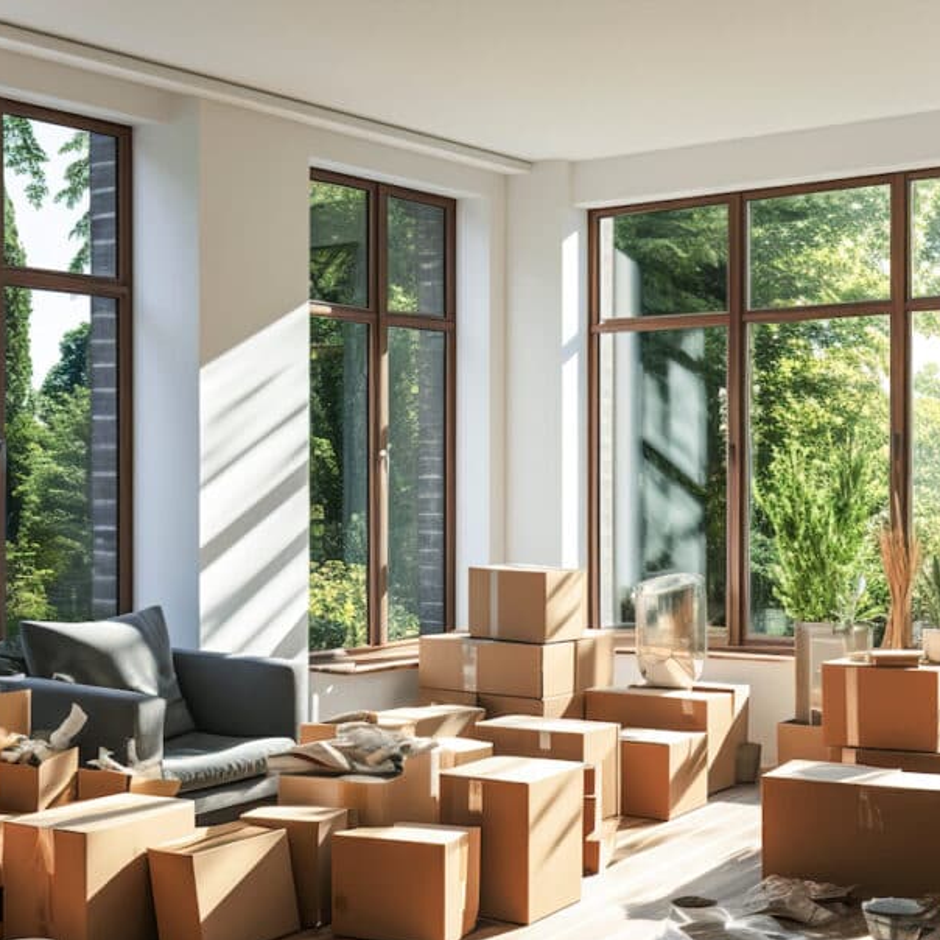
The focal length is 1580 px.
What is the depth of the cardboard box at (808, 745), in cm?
694.5
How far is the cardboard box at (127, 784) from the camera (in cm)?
508.2
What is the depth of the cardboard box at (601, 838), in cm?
570.3
